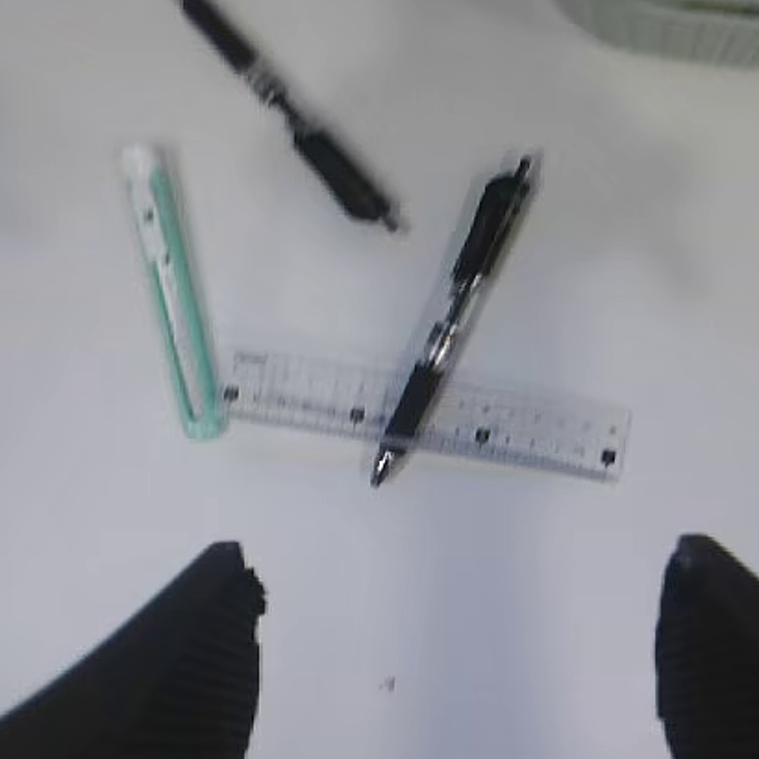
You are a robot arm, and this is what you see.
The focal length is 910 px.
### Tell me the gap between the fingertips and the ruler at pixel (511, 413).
23.8 centimeters.

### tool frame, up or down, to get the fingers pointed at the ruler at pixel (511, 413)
Down.

